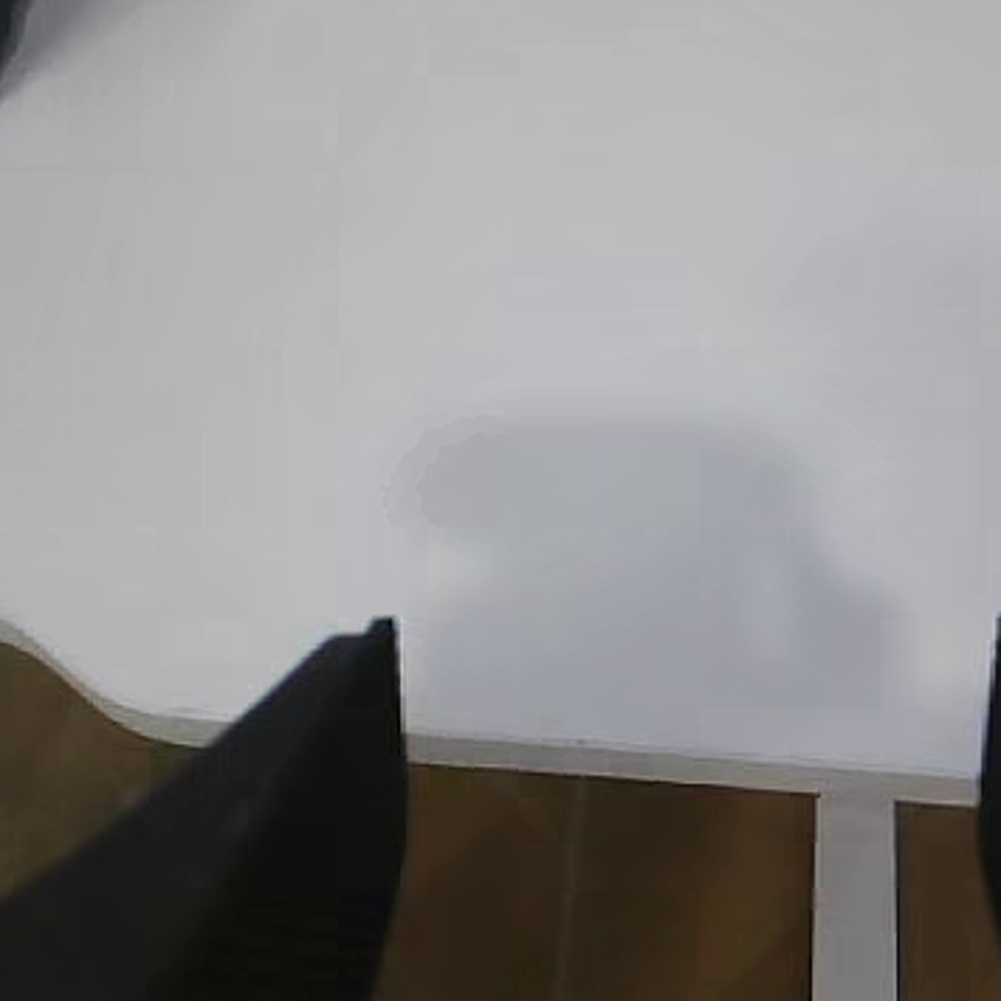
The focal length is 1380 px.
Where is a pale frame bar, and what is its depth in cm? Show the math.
Position in the image: (855, 977)
Edges: (813, 975), (898, 975)
Size in pixels = 898 - 813 = 85 px
Real size: about 6.0 cm
Distance from the camera = focal length * real size / size in pixels = 1380 * 6.0 / 85 = 97.4 cm
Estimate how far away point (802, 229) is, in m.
0.425
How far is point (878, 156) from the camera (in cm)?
44.5
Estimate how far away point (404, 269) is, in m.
0.405
